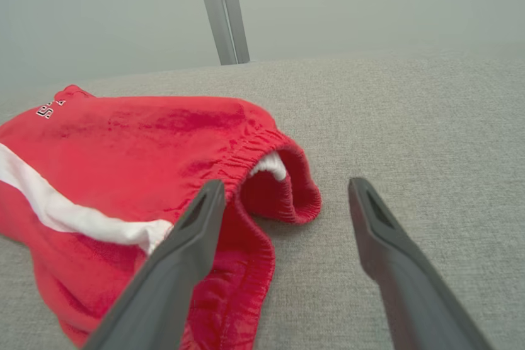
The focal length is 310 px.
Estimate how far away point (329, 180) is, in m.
0.22
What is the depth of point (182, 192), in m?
0.15
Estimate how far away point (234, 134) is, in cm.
16.3
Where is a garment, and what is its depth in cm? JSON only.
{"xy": [82, 178], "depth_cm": 20.1}
